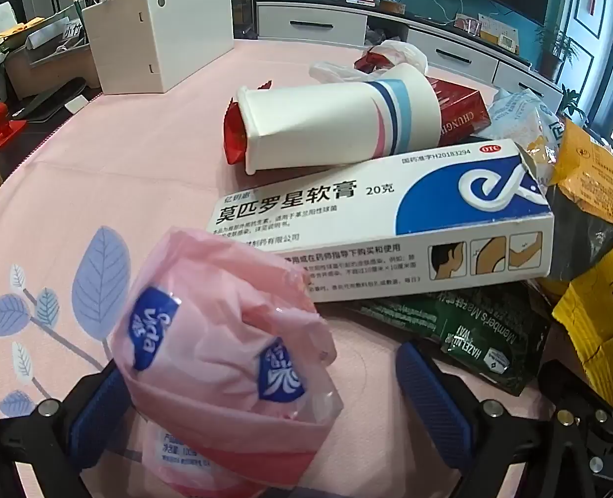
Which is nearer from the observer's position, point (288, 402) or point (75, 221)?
point (288, 402)

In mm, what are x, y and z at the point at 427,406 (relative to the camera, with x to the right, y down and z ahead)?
(40, 49, 82)

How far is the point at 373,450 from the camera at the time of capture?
9.1cm

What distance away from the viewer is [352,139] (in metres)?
0.113

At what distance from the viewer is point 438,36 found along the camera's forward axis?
4.210 ft

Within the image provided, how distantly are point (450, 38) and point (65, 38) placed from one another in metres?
1.792

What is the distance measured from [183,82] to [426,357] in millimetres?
326

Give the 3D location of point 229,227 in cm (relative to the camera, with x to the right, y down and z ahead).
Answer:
(-3.0, -0.9, 11.8)

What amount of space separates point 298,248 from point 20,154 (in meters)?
0.308

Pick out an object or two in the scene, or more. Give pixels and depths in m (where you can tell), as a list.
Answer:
- pink tablecloth [124, 175]: 0.170 m
- white wooden box [164, 36]: 0.217 m
- tipped white paper cup [332, 125]: 0.107 m
- crumpled pink Vinda tissue pack [223, 352]: 0.058 m
- red wrapper [235, 133]
- dark green sachet [475, 338]: 0.103 m

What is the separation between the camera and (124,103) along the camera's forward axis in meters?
0.241

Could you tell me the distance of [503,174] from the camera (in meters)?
0.087

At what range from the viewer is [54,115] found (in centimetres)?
24.0

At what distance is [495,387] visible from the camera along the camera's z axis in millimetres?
107

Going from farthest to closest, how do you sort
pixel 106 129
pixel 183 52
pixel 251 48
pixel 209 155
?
pixel 251 48 > pixel 183 52 > pixel 106 129 > pixel 209 155

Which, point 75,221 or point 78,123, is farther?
point 78,123

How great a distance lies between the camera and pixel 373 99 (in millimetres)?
110

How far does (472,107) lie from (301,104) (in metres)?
0.095
